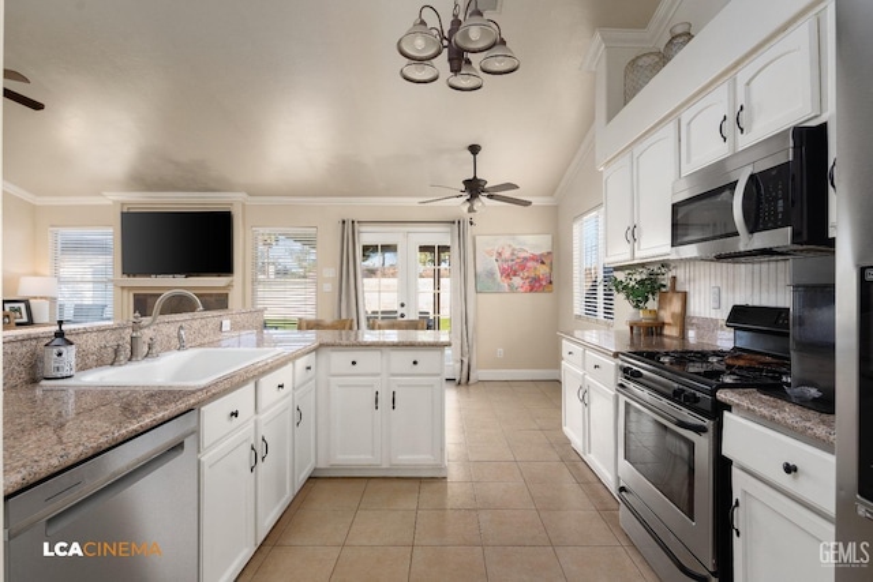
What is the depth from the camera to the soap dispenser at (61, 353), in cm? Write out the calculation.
Edge pixels: (61, 320), (58, 379)
Real span across the line of sight ≈ 21.6 cm
Span in pixels = sqrt((61 - 58)^2 + (379 - 320)^2) = 59 px
Focal length ≈ 450 px
Depth = focal length * real span / span in pixels = 450 * 21.6 / 59 = 164.7 cm
